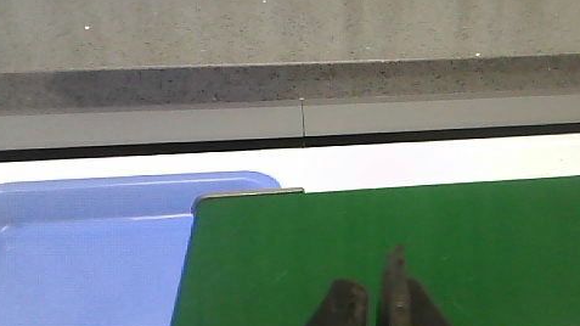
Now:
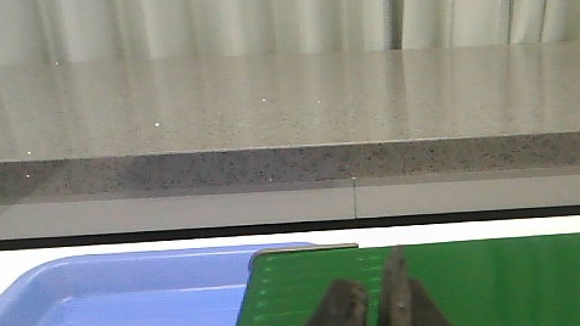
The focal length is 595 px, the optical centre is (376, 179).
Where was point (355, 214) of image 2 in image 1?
[303, 132]
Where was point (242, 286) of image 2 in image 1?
[187, 221]
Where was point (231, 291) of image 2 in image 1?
[175, 221]
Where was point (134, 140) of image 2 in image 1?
[62, 49]
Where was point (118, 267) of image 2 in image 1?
[56, 195]
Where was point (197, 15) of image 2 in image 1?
out of view
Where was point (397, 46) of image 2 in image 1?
out of view
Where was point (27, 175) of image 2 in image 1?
out of view
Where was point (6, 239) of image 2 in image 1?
out of view
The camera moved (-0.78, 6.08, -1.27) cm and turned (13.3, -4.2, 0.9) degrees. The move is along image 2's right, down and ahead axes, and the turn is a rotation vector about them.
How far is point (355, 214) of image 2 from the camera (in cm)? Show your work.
In image 1: (303, 132)
Lens distortion: small
With the camera's turn undone = (303, 132) rotated by (-13.3, 4.2, -0.9) degrees = (347, 272)
Shift in y = 272 - 214 = 58 px
Pixels from centre = 272 - 179 = 93 px
Depth = (focal length * move down - pixels from centre * move ahead) / shift = (595 * 6.08 - 93 * (-1.27)) / 58 = (3617.6 - (-118.11)) / 58 = 3735.71 / 58 = 64.4 cm
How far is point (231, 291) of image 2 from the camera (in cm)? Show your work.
In image 1: (175, 221)
Lens distortion: small
With the camera's turn undone = (175, 221) rotated by (-13.3, 4.2, -0.9) degrees = (217, 365)
Shift in y = 365 - 291 = 74 px
Pixels from centre = 365 - 179 = 186 px
Depth = (focal length * move down - pixels from centre * move ahead) / shift = (595 * 6.08 - 186 * (-1.27)) / 74 = (3617.6 - (-236.22)) / 74 = 3853.82 / 74 = 52.1 cm
